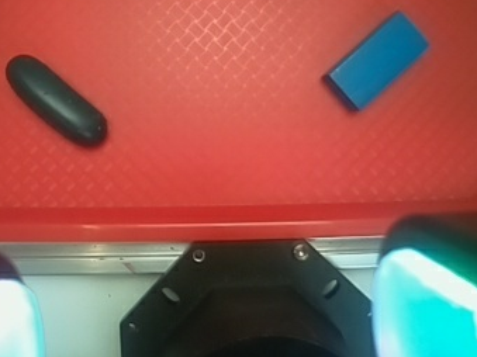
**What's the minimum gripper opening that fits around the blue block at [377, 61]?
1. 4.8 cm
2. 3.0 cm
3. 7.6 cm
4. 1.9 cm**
2

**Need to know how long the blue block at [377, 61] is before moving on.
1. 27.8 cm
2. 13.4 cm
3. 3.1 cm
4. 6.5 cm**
4

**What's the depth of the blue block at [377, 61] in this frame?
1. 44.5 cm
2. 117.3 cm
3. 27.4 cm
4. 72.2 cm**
3

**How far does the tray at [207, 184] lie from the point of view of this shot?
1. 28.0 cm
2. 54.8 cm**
1

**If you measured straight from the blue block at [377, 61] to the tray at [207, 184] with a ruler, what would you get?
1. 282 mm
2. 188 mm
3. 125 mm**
3

